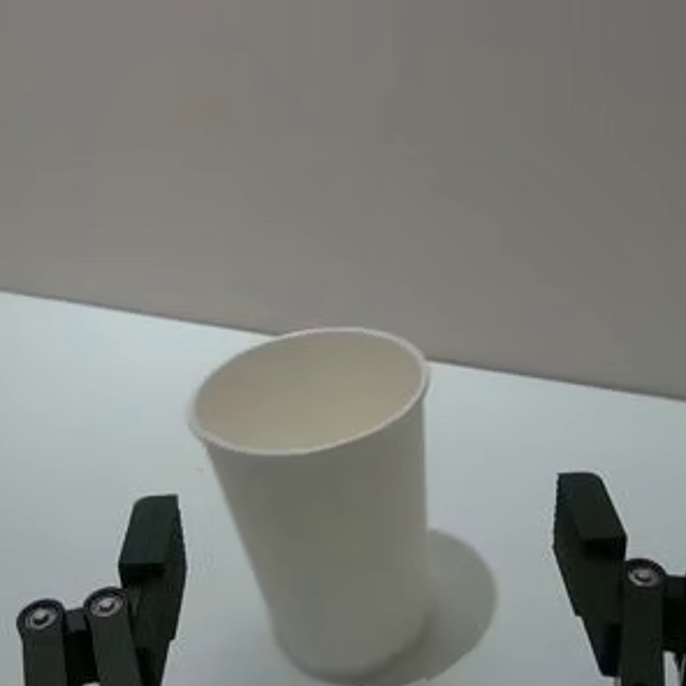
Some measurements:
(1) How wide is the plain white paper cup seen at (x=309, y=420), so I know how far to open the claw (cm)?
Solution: 7.3 cm.
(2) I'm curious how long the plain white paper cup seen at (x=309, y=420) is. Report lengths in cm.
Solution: 12.9 cm.
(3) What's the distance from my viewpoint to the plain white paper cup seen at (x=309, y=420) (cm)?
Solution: 37.0 cm.
